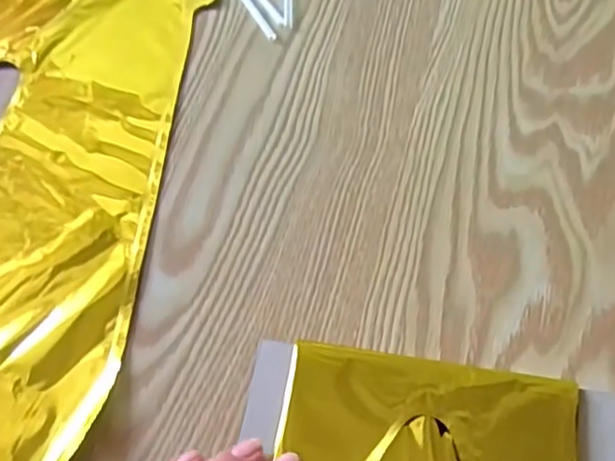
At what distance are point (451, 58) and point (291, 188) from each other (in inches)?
5.42

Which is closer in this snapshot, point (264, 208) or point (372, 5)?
point (264, 208)

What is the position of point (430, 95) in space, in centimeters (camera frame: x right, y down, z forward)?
(7.4, -8.1, 41.1)

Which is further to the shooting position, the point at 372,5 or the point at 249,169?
the point at 372,5

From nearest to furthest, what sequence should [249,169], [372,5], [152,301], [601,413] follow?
[601,413] < [152,301] < [249,169] < [372,5]

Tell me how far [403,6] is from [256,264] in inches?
8.19

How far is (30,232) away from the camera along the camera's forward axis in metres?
0.362

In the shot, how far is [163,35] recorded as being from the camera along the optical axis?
0.434m

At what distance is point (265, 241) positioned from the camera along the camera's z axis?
14.26 inches

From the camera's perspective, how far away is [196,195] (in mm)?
378

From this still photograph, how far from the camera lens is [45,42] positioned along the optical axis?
43.3 centimetres

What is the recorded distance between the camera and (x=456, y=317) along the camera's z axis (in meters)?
0.339

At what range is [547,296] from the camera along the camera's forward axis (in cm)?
34.3

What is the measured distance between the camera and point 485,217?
0.367 meters

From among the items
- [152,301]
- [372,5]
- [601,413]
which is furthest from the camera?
[372,5]

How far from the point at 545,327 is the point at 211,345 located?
6.63 inches

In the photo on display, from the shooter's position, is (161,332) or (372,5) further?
(372,5)

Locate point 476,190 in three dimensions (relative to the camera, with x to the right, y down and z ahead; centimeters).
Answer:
(9.4, -2.2, 37.6)

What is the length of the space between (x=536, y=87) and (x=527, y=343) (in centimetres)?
16.8

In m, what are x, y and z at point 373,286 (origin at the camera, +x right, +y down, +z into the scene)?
(0.034, 0.029, 0.347)

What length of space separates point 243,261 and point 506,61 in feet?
0.690

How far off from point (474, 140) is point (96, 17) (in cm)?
25.5

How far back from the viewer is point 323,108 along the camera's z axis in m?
0.408
